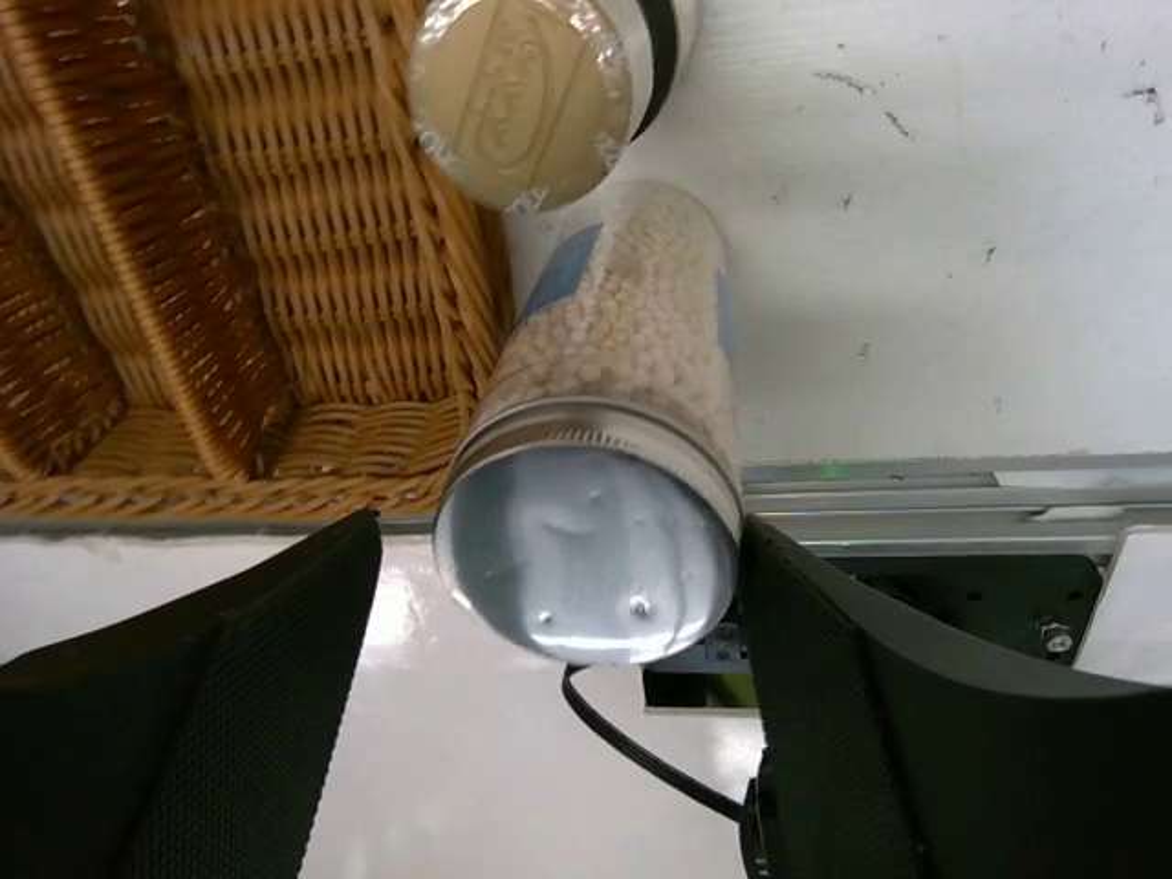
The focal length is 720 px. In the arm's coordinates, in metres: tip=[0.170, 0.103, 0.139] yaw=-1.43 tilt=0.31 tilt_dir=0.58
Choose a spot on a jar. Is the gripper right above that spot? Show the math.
Jar: pixel (535, 92)
Going straight down, the gripper lands at: (556, 530)
Gap right in the picture ≈ 0.003 m
Gap up in the picture ≈ 0.085 m
Picture right, in the arm's axes = (cos(yaw), sin(yaw)) = (cos(-1.43), sin(-1.43)) = (0.140, -0.990)
Picture up, in the arm's axes = (-sin(yaw), cos(yaw)) = (0.990, 0.140)
Move = gap right × picture right + gap up × picture up = 0.003 × (0.140, -0.990) + 0.085 × (0.990, 0.140) = (0.085, 0.009) m
Target = tip + move = (0.170, 0.103) + (0.085, 0.009) = (0.255, 0.112) m
Length of the move = √(0.085² + 0.009²) = 0.085 m
Lined up (within 0.02 m)? 0.085 ≥ 0.02, so no
